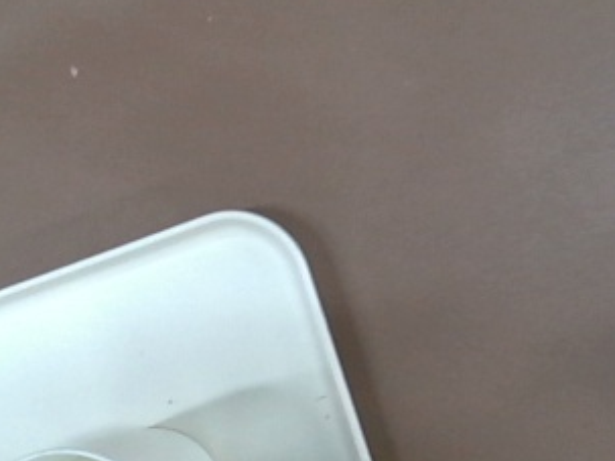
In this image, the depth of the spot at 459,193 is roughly 31.7 cm.
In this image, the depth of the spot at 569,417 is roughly 30.5 cm.
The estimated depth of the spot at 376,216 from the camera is 32.3 cm.
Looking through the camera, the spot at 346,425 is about 31.8 cm away.
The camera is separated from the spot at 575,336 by 30.6 cm.
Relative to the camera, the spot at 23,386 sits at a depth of 34.7 cm.
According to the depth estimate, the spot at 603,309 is 30.4 cm from the camera.
